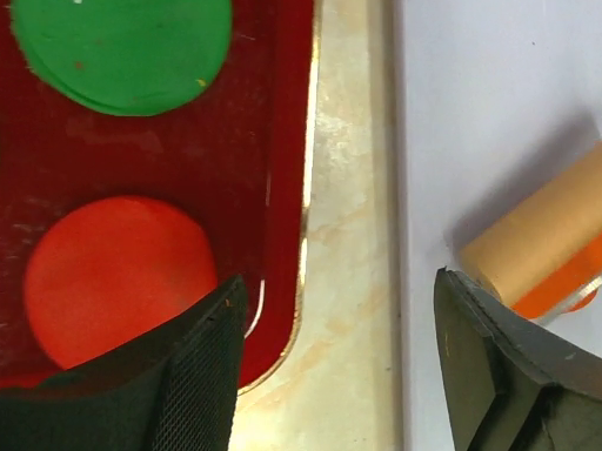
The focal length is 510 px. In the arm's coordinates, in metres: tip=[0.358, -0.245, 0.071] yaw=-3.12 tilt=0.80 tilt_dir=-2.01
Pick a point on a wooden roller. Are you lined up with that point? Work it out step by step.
Wooden roller: at (510, 258)
Where the gripper would land, going straight down: (309, 259)
Offset right in the image ≈ 0.086 m
Offset up in the image ≈ -0.008 m
Image right, in the arm's axes = (cos(yaw), sin(yaw)) = (cos(-3.12), sin(-3.12)) = (-1.000, -0.022)
Image up, in the arm's axes = (-sin(yaw), cos(yaw)) = (0.022, -1.000)
Move = offset right × image right + offset up × image up = 0.086 × (-1.000, -0.022) + (-0.008) × (0.022, -1.000) = (-0.086, 0.006) m
New position = tip + move = (0.358, -0.245) + (-0.086, 0.006) = (0.272, -0.239) m
Length of the move = √((-0.086)² + 0.006²) = 0.086 m
Lined up (within 0.02 m)? 0.086 ≥ 0.02, so no
